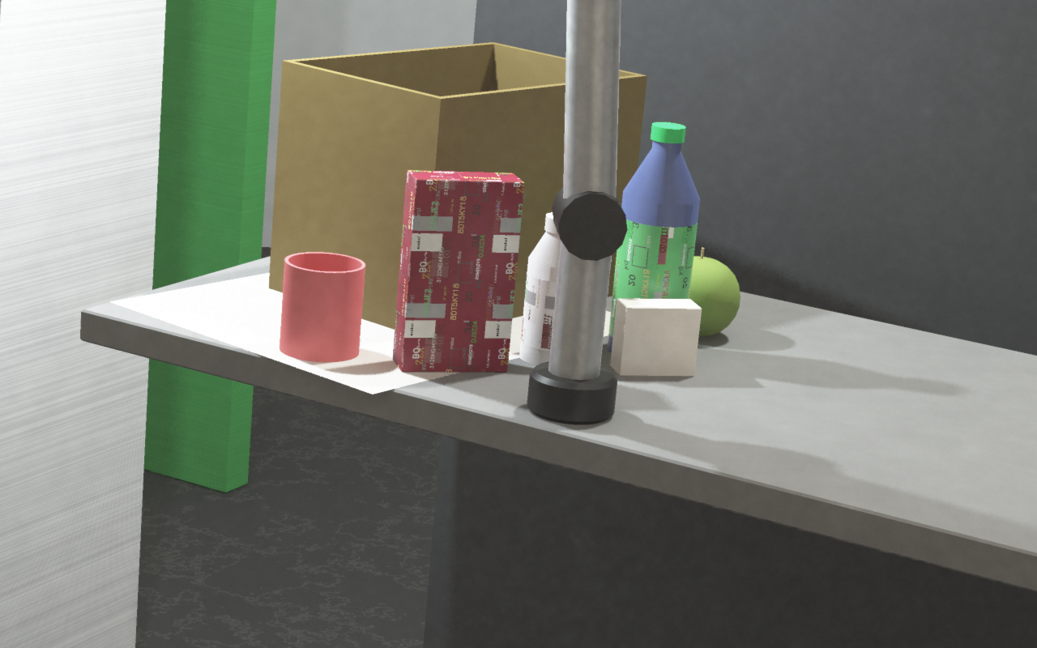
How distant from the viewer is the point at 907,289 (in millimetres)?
2447

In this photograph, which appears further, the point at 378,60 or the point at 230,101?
the point at 230,101

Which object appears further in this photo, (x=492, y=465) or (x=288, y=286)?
(x=492, y=465)

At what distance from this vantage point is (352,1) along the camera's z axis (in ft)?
16.814

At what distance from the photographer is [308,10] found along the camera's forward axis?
201.19 inches

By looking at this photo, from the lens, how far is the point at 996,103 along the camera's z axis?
2.362 meters

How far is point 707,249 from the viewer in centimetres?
255.2

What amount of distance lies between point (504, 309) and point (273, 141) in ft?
10.607

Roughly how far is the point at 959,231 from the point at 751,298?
0.775 ft

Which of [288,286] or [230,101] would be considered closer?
[288,286]

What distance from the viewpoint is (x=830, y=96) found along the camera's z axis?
2.448 m

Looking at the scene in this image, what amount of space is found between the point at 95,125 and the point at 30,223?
14.2 cm

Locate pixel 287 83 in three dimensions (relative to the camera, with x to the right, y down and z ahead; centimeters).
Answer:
(-21.5, -22.4, 217.1)

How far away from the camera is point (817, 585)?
8.416 ft

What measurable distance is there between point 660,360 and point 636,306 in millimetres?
56

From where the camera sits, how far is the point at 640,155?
257.0cm

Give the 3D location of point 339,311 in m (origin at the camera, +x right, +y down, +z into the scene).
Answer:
(-0.153, -0.011, 2.001)

